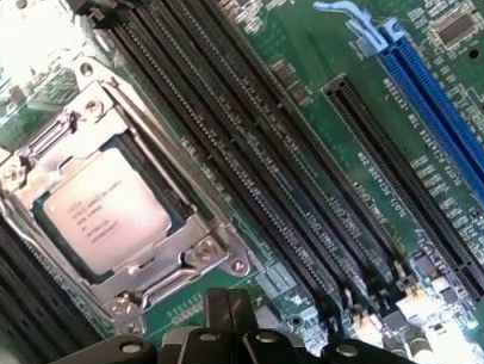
I want to know how far the cpu at (105, 214) is from the camera.
Answer: 7.1 inches
Is it the surface at (209, 353) or the motherboard at (310, 38) that's closer to the camera?
Answer: The surface at (209, 353)
Determine the distance from the cpu at (105, 214) to the motherboard at (310, 38).
Answer: 3.9 inches
